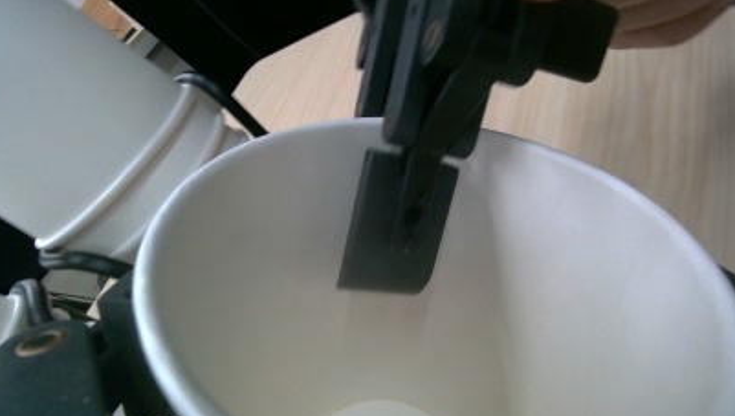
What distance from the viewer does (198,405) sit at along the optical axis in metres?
0.048

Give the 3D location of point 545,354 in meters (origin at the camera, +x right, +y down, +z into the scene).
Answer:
(0.041, 0.034, 0.091)

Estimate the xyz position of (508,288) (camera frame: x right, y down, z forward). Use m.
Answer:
(0.035, 0.020, 0.098)

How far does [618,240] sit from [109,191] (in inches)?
5.99

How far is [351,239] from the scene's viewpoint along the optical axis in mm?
92

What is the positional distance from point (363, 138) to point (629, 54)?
197 mm

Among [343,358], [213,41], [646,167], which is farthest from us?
[213,41]

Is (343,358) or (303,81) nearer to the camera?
(343,358)

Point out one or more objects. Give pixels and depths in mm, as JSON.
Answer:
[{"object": "cup", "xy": [550, 297], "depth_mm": 90}]

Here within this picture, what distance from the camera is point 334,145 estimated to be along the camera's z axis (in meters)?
0.091

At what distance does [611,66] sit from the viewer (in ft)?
0.703

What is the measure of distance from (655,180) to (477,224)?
11.8 cm

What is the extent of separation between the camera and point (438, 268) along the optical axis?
10.6 cm

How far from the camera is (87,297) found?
1332mm

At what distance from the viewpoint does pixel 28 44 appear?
0.407ft

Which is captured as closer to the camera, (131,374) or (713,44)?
(131,374)

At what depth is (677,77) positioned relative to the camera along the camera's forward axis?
0.616 feet

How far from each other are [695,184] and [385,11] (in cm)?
14.3
